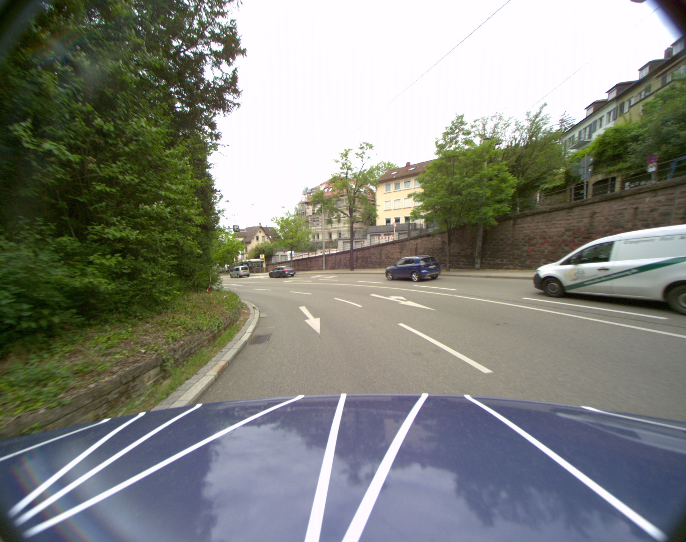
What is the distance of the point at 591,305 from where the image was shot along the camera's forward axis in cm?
647

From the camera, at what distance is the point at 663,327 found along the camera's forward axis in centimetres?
465

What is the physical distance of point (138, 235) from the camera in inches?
179

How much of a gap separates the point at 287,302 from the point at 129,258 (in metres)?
8.78

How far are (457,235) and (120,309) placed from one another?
21.5 m

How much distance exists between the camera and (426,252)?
23422 millimetres

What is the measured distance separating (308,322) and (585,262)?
806 cm

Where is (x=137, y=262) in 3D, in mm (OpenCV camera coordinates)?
(-3927, -203, 4570)

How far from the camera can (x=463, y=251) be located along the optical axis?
19.9 m

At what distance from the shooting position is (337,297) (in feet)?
42.5

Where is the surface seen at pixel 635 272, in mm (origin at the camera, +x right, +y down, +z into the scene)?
(6503, -35, 5381)

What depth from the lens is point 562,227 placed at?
44.7 feet

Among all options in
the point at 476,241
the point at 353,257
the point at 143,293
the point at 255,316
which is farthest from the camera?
the point at 353,257

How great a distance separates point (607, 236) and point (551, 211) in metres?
3.05

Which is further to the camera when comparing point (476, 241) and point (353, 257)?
point (353, 257)

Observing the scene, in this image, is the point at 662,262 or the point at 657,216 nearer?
the point at 662,262

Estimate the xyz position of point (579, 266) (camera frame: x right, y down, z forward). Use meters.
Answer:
(6.44, -0.20, 6.59)

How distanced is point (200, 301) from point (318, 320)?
388 cm

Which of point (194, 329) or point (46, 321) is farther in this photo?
point (194, 329)

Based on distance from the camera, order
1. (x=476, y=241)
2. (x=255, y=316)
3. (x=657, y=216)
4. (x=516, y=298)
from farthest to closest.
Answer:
(x=476, y=241) > (x=657, y=216) > (x=255, y=316) > (x=516, y=298)

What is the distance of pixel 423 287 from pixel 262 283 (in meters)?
18.6

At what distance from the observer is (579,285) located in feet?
21.5

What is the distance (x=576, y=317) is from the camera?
5.69 metres
